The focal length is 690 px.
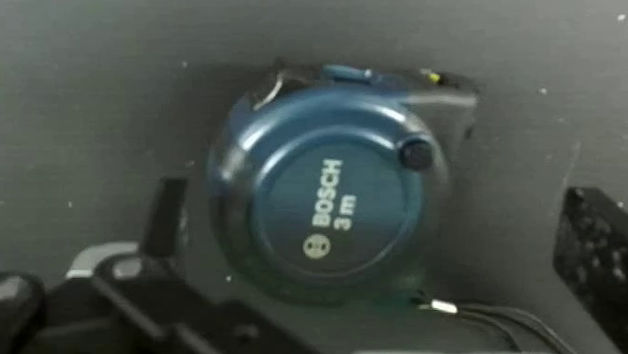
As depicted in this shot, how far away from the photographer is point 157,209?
0.14 m

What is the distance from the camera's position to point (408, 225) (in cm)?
17.6

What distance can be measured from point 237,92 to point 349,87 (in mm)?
37

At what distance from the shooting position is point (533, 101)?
0.654 feet

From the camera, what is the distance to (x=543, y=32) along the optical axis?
0.19 m

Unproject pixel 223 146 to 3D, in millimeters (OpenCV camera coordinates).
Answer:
(-23, -8, 170)

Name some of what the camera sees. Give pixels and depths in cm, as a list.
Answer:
- blue-black tape measure [334,192]: 16.9 cm

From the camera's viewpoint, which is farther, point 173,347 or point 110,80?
point 110,80

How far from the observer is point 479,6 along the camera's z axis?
0.19m

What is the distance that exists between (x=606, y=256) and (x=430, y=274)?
3.05 inches

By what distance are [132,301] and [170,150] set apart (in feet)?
0.30

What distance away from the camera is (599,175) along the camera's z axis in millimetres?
211

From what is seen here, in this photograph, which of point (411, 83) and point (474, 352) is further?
point (474, 352)

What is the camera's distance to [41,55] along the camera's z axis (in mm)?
178

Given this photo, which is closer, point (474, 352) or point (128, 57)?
point (128, 57)

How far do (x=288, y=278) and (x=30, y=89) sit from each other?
87 millimetres

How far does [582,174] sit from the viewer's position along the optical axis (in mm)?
210

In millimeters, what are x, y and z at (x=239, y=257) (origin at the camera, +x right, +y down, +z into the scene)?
(-19, 20, 175)
